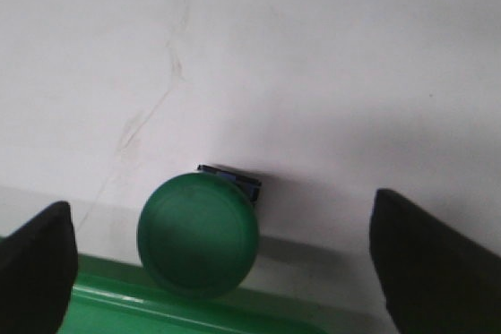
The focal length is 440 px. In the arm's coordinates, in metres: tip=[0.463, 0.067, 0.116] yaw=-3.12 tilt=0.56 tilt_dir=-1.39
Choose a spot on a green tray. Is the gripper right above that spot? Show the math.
Green tray: pixel (116, 300)
Where the gripper would land: (236, 224)
Error right in the picture ≈ -0.055 m
Error up in the picture ≈ -0.033 m
Picture right, in the arm's axes = (cos(yaw), sin(yaw)) = (cos(-3.12), sin(-3.12)) = (-1.000, -0.022)
Picture up, in the arm's axes = (-sin(yaw), cos(yaw)) = (0.022, -1.000)
Move = error right * picture right + error up * picture up = -0.055 * (-1.000, -0.022) + (-0.033) * (0.022, -1.000) = (0.054, 0.034) m
New position = tip + move = (0.463, 0.067) + (0.054, 0.034) = (0.517, 0.101) m
Length of the move = sqrt(0.054^2 + 0.034^2) = 0.064 m
Lined up (within 0.02 m)? 0.064 >= 0.02, so no
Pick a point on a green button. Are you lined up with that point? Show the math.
Green button: pixel (198, 231)
Where the gripper would land: (236, 224)
Error right in the picture ≈ -0.011 m
Error up in the picture ≈ -0.002 m
Picture right, in the arm's axes = (cos(yaw), sin(yaw)) = (cos(-3.12), sin(-3.12)) = (-1.000, -0.022)
Picture up, in the arm's axes = (-sin(yaw), cos(yaw)) = (0.022, -1.000)
Move = error right * picture right + error up * picture up = -0.011 * (-1.000, -0.022) + (-0.002) * (0.022, -1.000) = (0.011, 0.002) m
New position = tip + move = (0.463, 0.067) + (0.011, 0.002) = (0.474, 0.069) m
Length of the move = sqrt(0.011^2 + 0.002^2) = 0.011 m
Lined up (within 0.02 m)? 0.011 < 0.02, so yes
